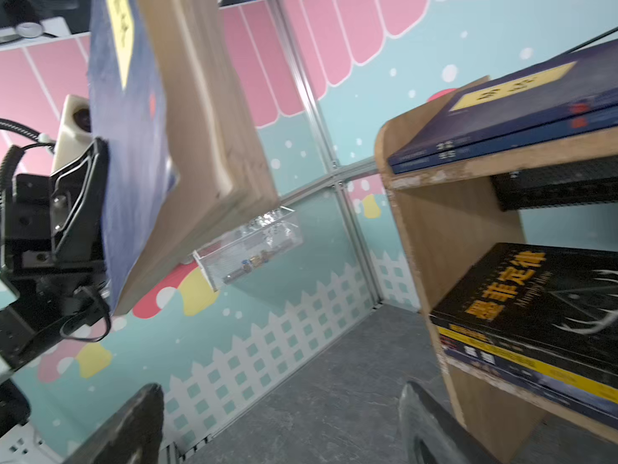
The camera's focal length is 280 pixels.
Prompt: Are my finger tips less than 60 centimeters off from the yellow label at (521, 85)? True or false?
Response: True.

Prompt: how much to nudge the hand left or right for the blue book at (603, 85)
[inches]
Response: 7.5 inches to the right to line up with the blue book at (603, 85).

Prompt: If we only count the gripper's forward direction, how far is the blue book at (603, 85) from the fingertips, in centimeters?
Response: Roughly 12.1 centimeters ahead of the tips.

